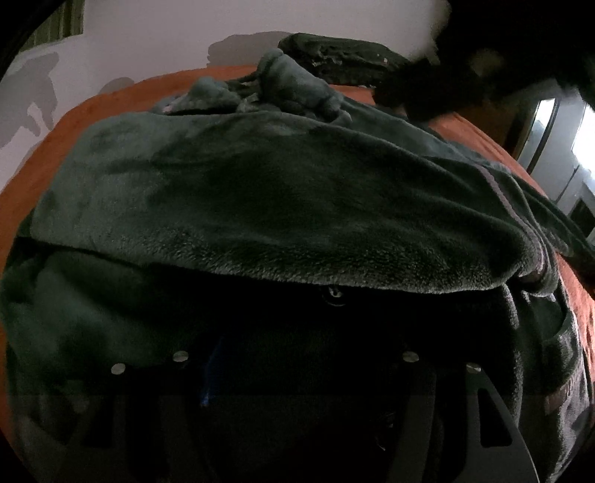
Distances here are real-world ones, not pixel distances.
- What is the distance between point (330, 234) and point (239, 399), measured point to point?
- 8.6 centimeters
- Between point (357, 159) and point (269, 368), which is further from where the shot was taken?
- point (357, 159)
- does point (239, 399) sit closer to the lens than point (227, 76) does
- yes
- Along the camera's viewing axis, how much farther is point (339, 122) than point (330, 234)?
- 11.3 centimeters
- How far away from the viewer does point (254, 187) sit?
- 13.4 centimeters
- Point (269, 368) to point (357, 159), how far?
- 14.2 centimeters
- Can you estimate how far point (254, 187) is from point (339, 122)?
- 15.3 centimeters
